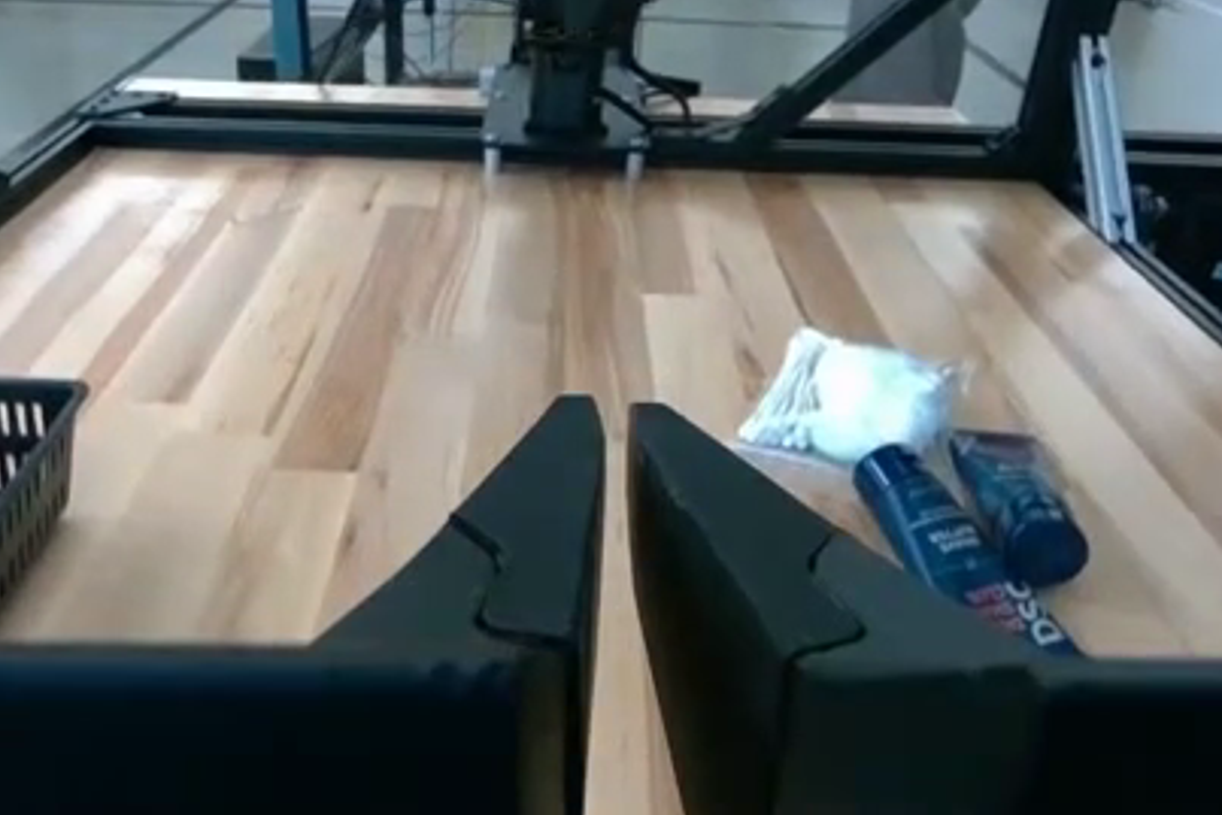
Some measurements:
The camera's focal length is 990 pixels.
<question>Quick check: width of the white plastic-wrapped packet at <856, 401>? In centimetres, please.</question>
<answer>7.7 centimetres</answer>
